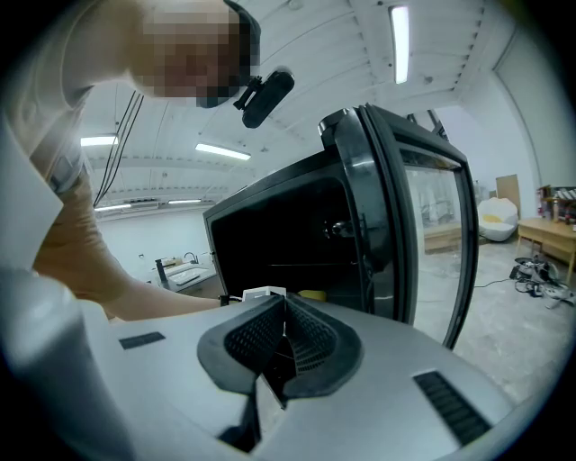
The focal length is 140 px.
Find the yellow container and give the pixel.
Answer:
(311, 294)

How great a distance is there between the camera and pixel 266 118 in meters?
1.967

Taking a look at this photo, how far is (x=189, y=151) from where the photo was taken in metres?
2.264

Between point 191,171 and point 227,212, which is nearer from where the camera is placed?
point 227,212

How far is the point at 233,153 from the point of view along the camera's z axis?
7.786ft

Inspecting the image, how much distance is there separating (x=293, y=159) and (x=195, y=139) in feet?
8.538

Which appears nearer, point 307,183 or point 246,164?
point 307,183

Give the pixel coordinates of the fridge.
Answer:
(289, 235)

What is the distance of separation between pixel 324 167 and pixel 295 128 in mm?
3121

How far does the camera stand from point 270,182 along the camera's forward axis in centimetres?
19.6

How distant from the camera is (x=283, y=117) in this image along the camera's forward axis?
83.60 inches

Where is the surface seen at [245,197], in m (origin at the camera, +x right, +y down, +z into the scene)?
(-0.074, -0.051, 0.233)

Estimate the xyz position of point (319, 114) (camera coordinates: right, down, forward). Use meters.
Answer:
(0.646, -2.190, 2.183)

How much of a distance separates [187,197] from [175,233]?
144.4 centimetres

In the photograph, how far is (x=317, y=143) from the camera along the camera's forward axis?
3.162m

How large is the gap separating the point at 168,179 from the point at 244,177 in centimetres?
231.4

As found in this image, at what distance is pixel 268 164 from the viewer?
12.966 ft

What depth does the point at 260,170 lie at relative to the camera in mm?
4127

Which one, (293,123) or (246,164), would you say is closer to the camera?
(293,123)
